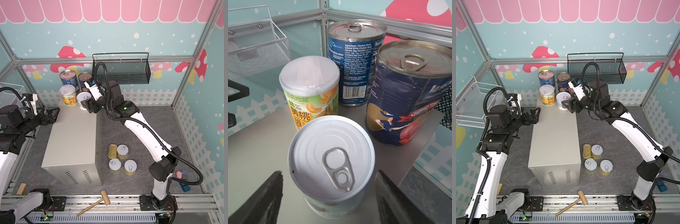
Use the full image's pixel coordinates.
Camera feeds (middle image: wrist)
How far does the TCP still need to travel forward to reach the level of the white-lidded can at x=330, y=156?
0.7 cm
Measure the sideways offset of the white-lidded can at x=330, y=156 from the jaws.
Right 0.3 cm
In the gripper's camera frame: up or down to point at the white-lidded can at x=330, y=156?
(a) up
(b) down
a
